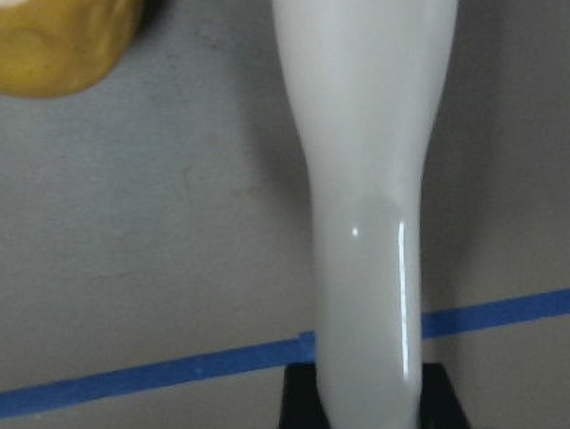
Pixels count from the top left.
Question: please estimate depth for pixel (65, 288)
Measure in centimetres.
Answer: Approx. 20.5 cm.

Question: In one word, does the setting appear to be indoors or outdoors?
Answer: Indoors

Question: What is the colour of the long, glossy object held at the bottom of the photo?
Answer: White

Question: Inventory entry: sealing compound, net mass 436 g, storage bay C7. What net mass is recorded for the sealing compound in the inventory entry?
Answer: 436 g

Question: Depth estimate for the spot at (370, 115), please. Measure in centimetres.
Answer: Approx. 13.1 cm.

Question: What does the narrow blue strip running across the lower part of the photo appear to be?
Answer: It appears to be a strip of tape.

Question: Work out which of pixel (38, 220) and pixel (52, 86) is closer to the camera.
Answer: Pixel (52, 86).

